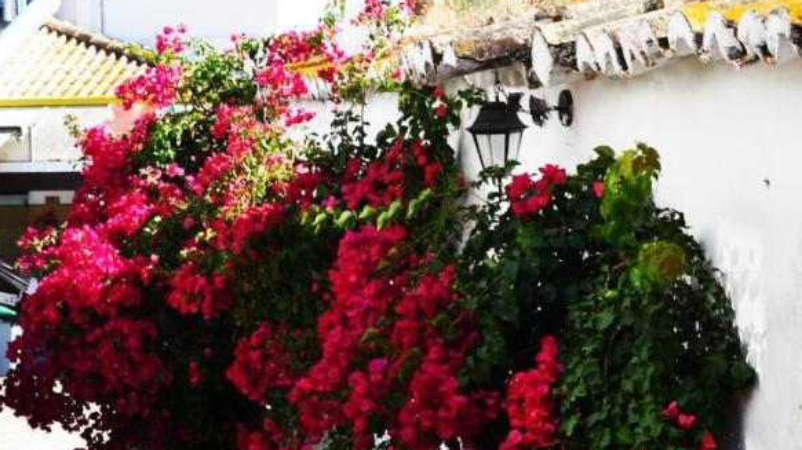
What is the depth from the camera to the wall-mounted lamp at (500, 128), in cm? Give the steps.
Edge pixels: (497, 97), (497, 172)
True span parallel to the image plane ~ 26.7 cm
Span in pixels = 172 - 97 = 75 px
Focal length ~ 1970 px
Distance = focal length * true span / span in pixels = 1970 * 26.7 / 75 = 701.3 cm
